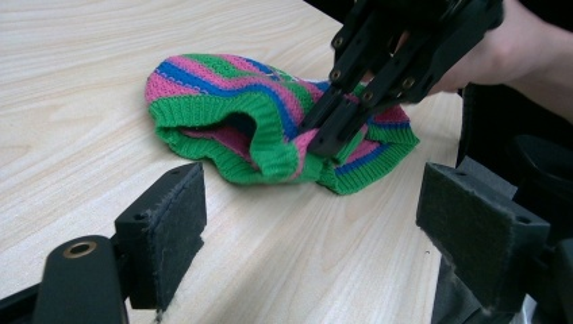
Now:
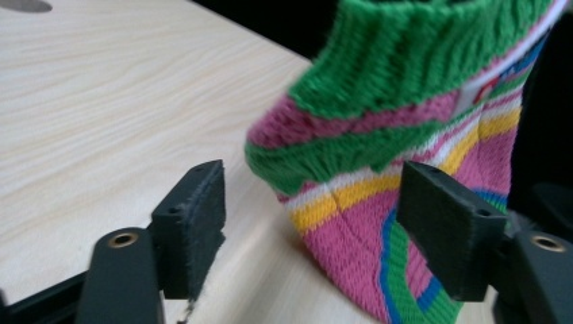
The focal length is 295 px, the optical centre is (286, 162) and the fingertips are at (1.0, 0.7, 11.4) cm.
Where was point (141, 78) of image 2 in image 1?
[163, 6]
